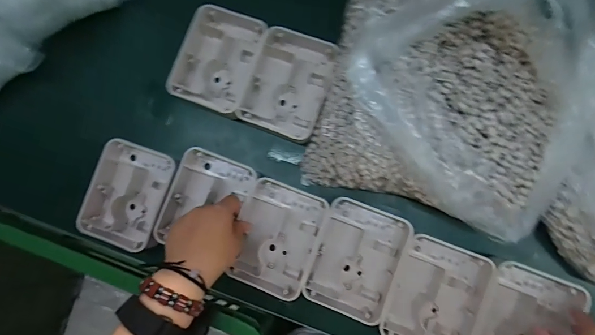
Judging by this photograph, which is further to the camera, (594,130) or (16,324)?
(16,324)

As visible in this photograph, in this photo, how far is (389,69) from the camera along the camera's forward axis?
37.0 cm

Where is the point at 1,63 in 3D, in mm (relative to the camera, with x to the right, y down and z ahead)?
(-401, -141, 474)

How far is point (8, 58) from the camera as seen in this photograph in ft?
1.539

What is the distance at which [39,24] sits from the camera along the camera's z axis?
45.9 centimetres

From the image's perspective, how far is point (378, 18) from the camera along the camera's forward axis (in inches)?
13.85

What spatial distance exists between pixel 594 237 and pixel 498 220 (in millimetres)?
96

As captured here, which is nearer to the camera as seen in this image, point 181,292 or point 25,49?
point 181,292

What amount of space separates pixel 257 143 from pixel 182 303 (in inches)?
9.36

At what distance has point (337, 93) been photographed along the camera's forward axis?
1.318 feet

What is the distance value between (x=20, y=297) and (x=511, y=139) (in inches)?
32.14

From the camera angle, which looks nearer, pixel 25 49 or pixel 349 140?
pixel 349 140

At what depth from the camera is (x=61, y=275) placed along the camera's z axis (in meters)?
0.697

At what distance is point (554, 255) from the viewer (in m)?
0.422

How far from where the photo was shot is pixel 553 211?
38.3cm

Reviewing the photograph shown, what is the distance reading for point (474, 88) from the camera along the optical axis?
401 mm

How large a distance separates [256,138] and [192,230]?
0.552ft

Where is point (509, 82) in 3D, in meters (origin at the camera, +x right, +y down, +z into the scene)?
(0.236, -0.095, 0.390)

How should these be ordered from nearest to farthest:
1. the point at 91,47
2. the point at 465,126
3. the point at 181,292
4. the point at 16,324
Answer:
the point at 181,292, the point at 465,126, the point at 91,47, the point at 16,324

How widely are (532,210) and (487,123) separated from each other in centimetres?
10.3

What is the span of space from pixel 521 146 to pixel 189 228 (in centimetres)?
36.4

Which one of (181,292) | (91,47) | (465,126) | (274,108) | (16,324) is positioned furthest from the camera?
(16,324)

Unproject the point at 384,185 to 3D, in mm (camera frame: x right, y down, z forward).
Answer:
(103, 21, 415)
